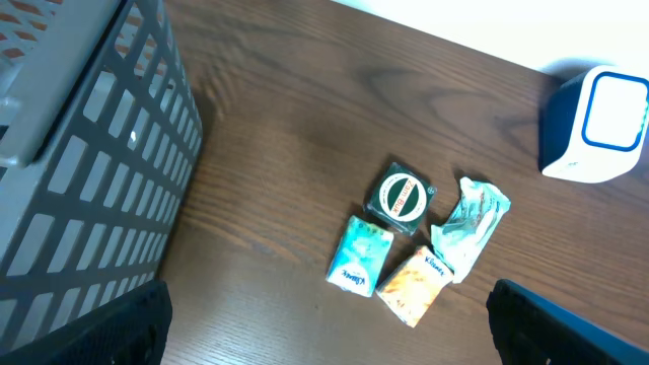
Work out whether the point at column 126, row 311 or the point at column 236, row 42 is the more distant one.
Answer: the point at column 236, row 42
Work out whether the point at column 14, row 163 or the point at column 599, row 128 is the more distant one.
Answer: the point at column 599, row 128
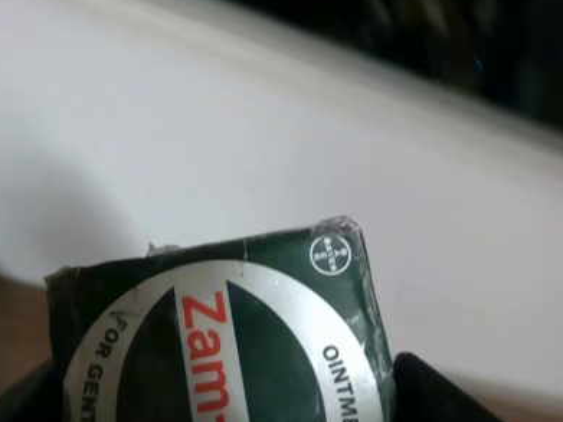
Work out whether the point at column 375, row 392 or the point at column 559, row 150 is the more distant one.
Answer: the point at column 559, row 150
Work out whether the point at column 395, row 388 or the point at column 130, row 9 is the more distant one.
Answer: the point at column 130, row 9
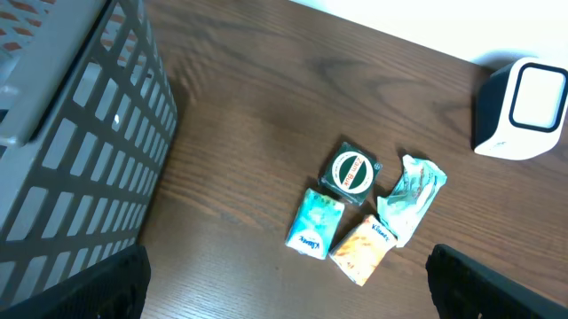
Work out whether the point at column 469, row 94 or the point at column 105, row 127 is the more distant one.
Answer: the point at column 469, row 94
Work out whether the point at column 280, row 112 or the point at column 358, row 240 is the more distant one.
Answer: the point at column 280, row 112
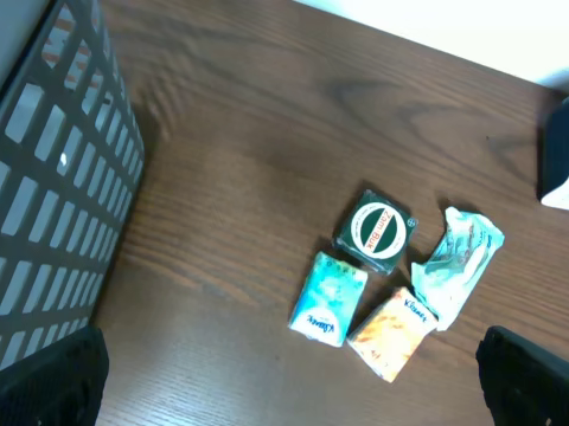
Work out whether the point at column 39, row 142 or the point at column 340, row 59 is the more distant one.
Answer: the point at column 340, row 59
